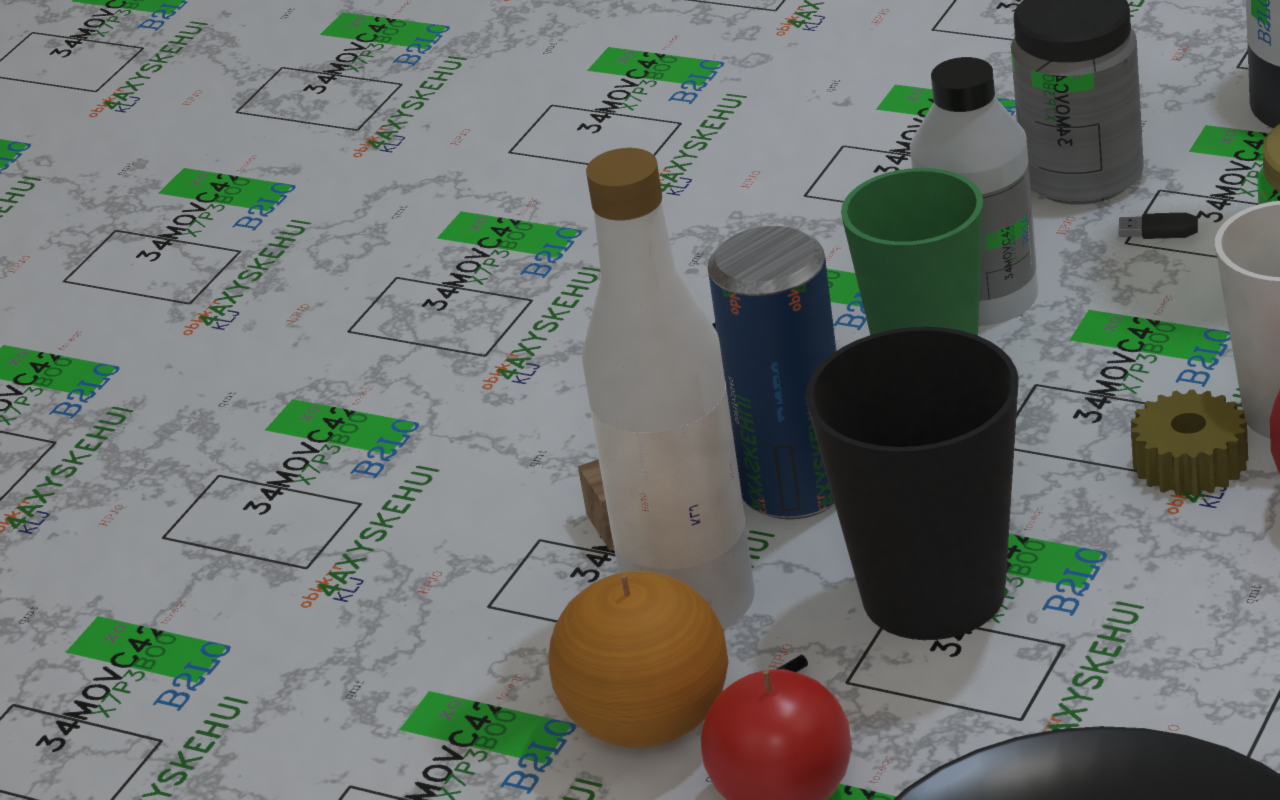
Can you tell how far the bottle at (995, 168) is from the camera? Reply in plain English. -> From where the picture was taken, the bottle at (995, 168) is about 1.67 m away.
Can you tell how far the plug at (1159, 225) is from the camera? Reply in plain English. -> From where the picture was taken, the plug at (1159, 225) is about 1.76 m away.
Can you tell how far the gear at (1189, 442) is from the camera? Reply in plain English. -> From where the picture was taken, the gear at (1189, 442) is about 1.59 m away.
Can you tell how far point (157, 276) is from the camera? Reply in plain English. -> From where the picture was taken, point (157, 276) is about 1.86 m away.
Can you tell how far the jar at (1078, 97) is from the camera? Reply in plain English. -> From where the picture was taken, the jar at (1078, 97) is about 1.76 m away.
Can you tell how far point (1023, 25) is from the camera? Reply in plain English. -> From where the picture was taken, point (1023, 25) is about 1.76 m away.
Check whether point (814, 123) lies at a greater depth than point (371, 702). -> Yes
